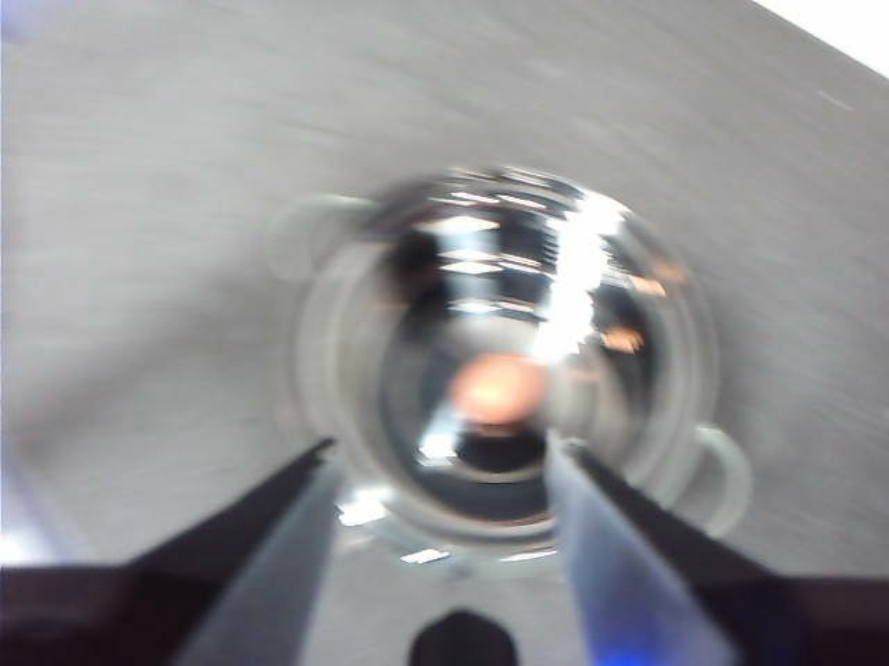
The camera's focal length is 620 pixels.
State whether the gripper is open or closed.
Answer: Open
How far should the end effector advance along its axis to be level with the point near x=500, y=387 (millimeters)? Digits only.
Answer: 261
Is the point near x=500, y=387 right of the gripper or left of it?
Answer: right
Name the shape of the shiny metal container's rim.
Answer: Round
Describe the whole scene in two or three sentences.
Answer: A blurry view from above shows a shiny, round metal container with two loop handles resting on a grey surface. A small orange object appears near the middle of the container. Two gripper fingers reach in from the bottom of the photo.
